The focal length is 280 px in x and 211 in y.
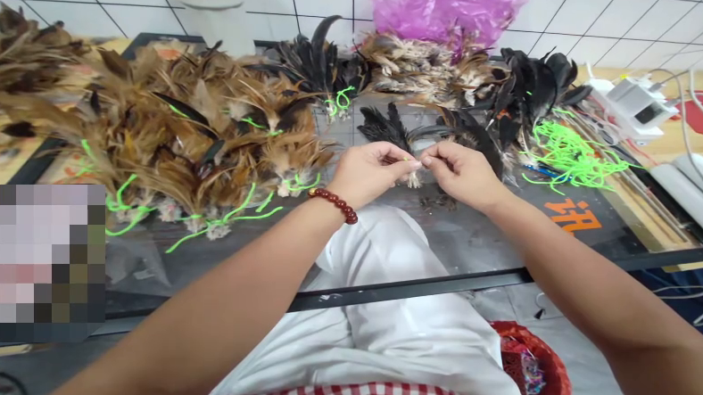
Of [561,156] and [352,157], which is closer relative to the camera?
[352,157]

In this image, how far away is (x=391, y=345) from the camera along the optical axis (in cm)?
36.8

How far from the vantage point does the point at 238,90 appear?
0.369m

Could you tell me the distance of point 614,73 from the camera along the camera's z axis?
1.891 feet

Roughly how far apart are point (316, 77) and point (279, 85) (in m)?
0.061

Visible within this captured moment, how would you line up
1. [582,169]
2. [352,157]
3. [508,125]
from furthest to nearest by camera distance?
[508,125] > [582,169] > [352,157]

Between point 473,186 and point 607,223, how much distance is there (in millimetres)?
316

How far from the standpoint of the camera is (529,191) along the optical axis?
1.220 feet

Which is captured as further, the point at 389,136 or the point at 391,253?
the point at 391,253

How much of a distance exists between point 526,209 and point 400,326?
253 millimetres

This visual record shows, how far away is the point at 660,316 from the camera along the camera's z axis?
0.205m

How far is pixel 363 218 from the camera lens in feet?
1.594

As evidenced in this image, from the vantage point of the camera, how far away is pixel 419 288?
284mm

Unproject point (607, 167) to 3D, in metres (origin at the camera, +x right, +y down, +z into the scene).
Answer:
(0.385, -0.058, 0.361)

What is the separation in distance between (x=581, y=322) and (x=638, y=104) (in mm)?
491

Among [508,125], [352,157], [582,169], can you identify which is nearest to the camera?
[352,157]

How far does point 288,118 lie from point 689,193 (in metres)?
0.559

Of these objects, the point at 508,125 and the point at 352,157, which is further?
the point at 508,125

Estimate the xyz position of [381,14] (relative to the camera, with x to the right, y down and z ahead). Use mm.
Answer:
(46, -379, 404)

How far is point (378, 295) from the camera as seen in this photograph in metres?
0.279

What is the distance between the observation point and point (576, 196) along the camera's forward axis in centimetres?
34.6

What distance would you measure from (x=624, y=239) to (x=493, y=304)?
2.455 ft

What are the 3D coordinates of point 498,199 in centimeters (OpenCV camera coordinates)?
(16.0, 0.3, 28.5)
